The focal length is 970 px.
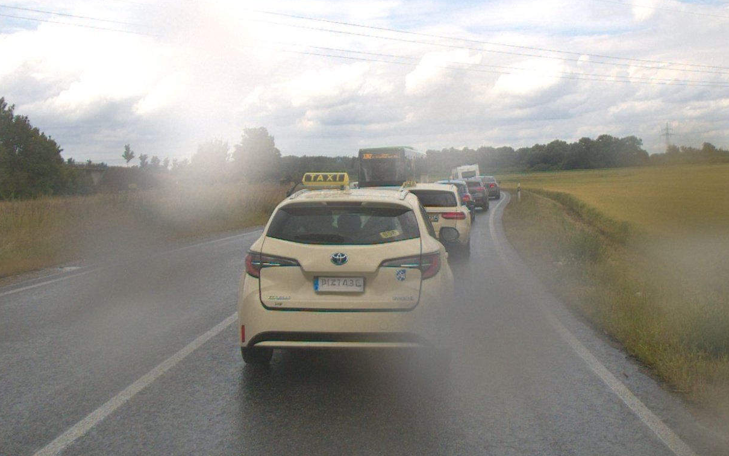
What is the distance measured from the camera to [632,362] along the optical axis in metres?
8.36

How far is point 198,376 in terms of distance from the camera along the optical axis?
7.64m

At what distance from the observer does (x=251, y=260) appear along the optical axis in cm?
742

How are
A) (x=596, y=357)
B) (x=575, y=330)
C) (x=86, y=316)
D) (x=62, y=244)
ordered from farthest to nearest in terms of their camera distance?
(x=62, y=244) > (x=86, y=316) > (x=575, y=330) > (x=596, y=357)

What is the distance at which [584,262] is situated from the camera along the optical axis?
1704 cm

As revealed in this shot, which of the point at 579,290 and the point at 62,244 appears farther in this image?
the point at 62,244

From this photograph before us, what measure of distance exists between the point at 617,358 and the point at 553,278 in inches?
233

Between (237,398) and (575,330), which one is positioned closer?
(237,398)

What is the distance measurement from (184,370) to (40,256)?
44.1 ft

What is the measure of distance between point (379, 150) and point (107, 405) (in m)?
44.5

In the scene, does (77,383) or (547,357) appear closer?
(77,383)

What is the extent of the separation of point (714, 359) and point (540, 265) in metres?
9.35

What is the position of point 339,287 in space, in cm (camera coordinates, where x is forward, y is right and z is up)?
(718, -18, -42)

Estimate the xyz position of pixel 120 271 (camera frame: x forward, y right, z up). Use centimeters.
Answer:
(1686, -417, -71)

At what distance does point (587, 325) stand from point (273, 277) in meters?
4.50

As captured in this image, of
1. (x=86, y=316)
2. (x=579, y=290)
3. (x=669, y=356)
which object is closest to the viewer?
(x=669, y=356)

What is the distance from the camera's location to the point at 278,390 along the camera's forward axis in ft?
23.9

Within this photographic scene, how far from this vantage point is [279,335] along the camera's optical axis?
24.0 ft

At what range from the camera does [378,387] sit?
714 centimetres

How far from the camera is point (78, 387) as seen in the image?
7.33m

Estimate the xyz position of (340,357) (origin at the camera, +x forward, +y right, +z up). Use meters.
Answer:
(7.94, -0.20, -1.00)

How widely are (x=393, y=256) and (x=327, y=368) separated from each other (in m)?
1.18

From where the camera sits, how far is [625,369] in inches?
317
